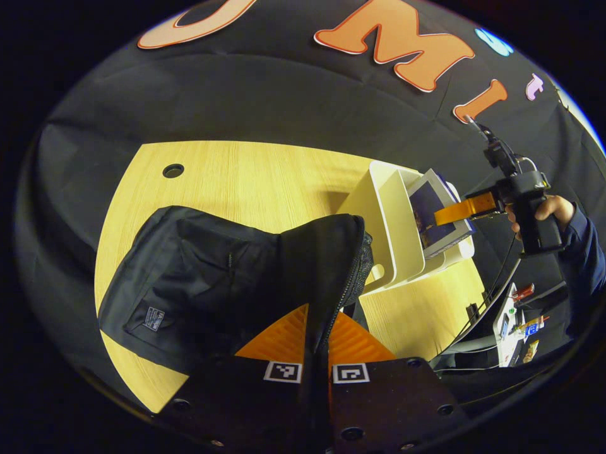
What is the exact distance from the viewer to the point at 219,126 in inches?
18.59

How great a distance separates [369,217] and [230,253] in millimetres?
262

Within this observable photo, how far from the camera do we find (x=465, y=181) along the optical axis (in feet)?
2.885

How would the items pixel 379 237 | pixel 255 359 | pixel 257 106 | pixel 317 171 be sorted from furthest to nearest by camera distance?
1. pixel 317 171
2. pixel 257 106
3. pixel 379 237
4. pixel 255 359

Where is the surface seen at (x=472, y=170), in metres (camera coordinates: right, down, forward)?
(0.909, -0.360, 0.768)

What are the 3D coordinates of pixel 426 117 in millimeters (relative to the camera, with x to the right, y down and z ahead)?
(395, -414, 478)

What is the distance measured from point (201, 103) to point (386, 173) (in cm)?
48.8

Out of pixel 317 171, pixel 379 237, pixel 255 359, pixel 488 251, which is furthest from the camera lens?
pixel 488 251

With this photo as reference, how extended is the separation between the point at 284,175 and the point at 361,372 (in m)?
0.545

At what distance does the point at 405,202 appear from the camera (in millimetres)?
356

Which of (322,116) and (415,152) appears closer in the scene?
(322,116)

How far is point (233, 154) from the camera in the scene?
21.39 inches

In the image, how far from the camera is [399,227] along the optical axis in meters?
0.365

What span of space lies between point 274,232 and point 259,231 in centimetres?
4.8

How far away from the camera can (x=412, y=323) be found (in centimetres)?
40.4

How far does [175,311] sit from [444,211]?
487 mm

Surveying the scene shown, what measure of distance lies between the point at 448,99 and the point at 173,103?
779 millimetres

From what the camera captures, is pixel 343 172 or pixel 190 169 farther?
pixel 343 172

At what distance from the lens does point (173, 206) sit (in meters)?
0.320

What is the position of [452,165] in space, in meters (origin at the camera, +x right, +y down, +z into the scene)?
(0.709, -0.344, 0.735)

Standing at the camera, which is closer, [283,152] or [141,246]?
[141,246]

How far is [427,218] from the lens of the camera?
0.354 meters

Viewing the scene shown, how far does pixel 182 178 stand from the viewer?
453 millimetres
